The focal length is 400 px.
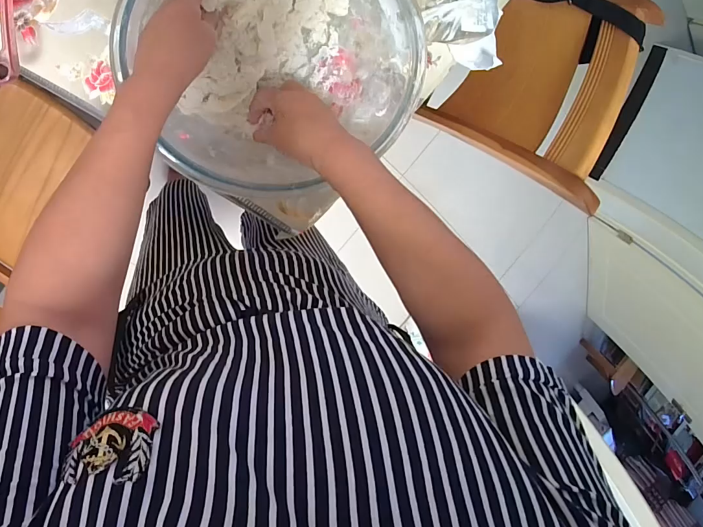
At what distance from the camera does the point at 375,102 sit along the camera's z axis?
1.418ft

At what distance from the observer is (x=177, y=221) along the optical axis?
63.7 centimetres

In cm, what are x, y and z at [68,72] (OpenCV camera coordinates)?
(-30.7, -23.3, 33.3)

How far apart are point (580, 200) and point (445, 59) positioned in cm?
26.1

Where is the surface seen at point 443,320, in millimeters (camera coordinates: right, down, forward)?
(74, 43, 305)

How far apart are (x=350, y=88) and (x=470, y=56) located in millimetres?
204

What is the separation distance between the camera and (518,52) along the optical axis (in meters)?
0.660

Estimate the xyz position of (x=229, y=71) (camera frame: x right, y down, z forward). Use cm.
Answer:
(-11.7, -20.4, 36.8)

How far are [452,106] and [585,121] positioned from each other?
0.292m

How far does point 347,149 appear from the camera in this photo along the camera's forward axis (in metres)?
0.351

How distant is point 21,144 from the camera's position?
0.560 m

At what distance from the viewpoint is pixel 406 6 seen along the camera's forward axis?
0.348 m

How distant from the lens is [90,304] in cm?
20.7

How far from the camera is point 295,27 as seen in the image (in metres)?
0.373

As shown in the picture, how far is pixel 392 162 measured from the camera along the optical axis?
1353 mm

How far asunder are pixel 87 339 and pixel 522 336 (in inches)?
12.31
